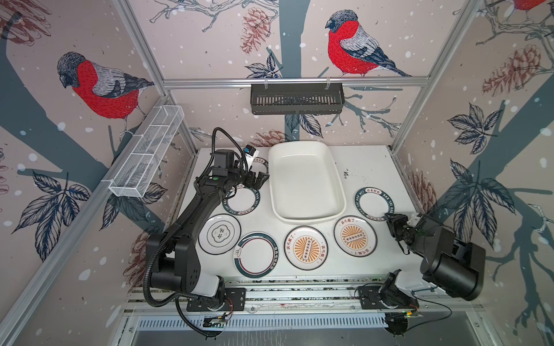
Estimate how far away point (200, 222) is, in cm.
50.9
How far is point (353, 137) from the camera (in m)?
1.23
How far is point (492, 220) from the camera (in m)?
0.67
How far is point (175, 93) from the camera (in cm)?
100.1
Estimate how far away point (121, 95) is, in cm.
74.5
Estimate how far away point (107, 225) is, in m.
0.68
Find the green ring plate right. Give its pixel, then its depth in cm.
(374, 203), 99.3 cm
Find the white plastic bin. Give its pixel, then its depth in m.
(306, 185), 1.059 m
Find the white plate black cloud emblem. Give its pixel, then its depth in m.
(219, 234), 0.905 m
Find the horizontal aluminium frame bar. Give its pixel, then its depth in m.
(409, 81), 0.949 m
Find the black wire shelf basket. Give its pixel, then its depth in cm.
(267, 99), 95.6 cm
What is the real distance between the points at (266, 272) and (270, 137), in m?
0.71
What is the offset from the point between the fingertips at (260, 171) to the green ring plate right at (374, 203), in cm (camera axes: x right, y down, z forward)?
52.3, 15.6, 13.8
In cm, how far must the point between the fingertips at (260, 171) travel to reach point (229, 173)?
17.5
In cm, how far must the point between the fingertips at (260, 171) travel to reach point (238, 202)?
24.2
